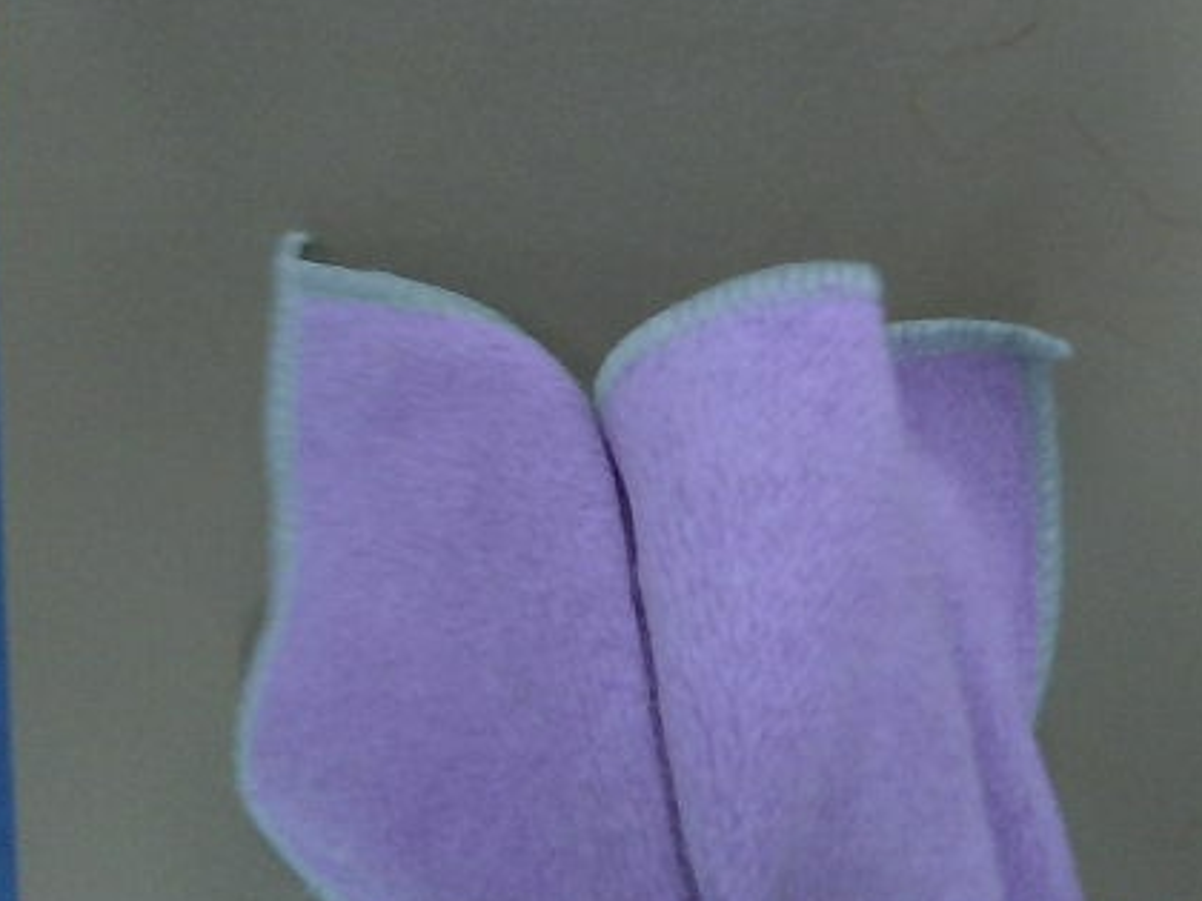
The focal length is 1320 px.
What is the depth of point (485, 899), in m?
0.180
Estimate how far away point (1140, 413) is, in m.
0.226
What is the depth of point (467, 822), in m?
0.184
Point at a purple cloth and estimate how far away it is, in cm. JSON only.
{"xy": [676, 656], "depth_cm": 17.9}
